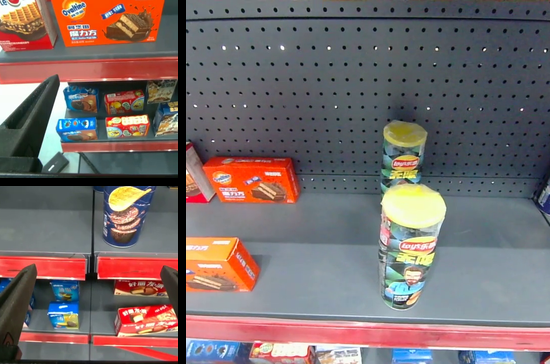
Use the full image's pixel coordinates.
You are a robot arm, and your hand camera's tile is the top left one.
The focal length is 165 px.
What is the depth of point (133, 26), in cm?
27.0
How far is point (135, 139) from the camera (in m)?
0.588
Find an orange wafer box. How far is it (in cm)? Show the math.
Pixel: (109, 22)
Edge pixels: (58, 23), (159, 23)
Size in pixels = 159 − 58 = 101 px
Actual size ≈ 16.4 cm
Depth = focal length × actual size / size in pixels = 165 × 16.4 / 101 = 26.8 cm
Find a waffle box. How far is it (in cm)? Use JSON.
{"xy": [16, 22], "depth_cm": 25.3}
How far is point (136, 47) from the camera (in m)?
0.287
